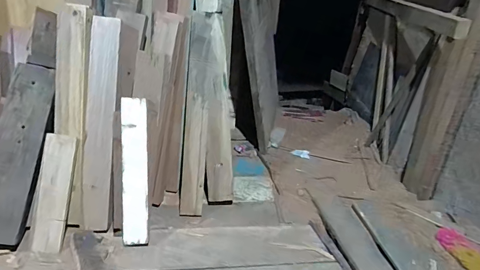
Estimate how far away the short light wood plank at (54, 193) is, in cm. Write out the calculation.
Edge pixels: (61, 134), (45, 252)
Actual span ≈ 39.4 cm
Apparent span = √((61 − 45)² + (252 − 134)²) = 119 px
Focal length ≈ 340 px
Depth = focal length × actual span ÷ apparent span = 340 × 39.4 ÷ 119 = 112.6 cm
